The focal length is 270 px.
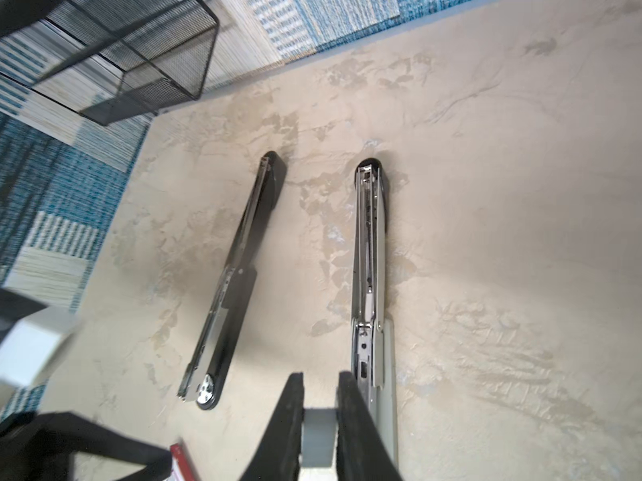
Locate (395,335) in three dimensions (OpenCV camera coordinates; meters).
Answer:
(0.063, 0.074, 0.228)

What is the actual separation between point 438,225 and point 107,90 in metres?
0.77

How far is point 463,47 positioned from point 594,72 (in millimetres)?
111

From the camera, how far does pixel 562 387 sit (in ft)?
0.56

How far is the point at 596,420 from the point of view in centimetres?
15.8

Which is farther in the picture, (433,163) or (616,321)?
(433,163)

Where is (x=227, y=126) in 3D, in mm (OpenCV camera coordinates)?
(-160, -182, 461)

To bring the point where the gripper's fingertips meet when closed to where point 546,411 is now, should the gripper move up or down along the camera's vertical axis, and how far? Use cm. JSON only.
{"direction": "down", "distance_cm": 5.1}

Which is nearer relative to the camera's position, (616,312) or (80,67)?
(616,312)

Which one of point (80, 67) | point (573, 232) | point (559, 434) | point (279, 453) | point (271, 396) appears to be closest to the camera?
point (279, 453)

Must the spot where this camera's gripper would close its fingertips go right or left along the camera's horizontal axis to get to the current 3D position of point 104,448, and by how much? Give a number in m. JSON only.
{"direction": "left", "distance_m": 0.138}

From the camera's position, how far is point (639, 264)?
0.17 m

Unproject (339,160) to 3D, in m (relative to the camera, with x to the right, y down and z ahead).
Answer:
(0.021, -0.086, 0.311)

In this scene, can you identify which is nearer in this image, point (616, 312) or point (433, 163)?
point (616, 312)

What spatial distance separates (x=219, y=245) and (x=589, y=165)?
38.7 centimetres

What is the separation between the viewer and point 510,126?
0.746 ft

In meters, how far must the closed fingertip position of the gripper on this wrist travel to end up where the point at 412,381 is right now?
0.15

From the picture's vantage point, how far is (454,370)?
200mm

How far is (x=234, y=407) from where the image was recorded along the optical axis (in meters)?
0.29

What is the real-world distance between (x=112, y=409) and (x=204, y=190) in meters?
0.33

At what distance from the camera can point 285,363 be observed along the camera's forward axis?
0.895 feet

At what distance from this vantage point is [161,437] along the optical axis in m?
0.33

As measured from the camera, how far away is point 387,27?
0.35 metres

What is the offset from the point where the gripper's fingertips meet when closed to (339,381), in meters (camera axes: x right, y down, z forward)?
(0.007, -0.006, -0.006)

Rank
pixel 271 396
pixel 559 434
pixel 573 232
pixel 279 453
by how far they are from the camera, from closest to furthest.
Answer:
pixel 279 453 → pixel 559 434 → pixel 573 232 → pixel 271 396

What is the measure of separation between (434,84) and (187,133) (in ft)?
1.50

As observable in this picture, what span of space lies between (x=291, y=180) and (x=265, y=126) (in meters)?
0.12
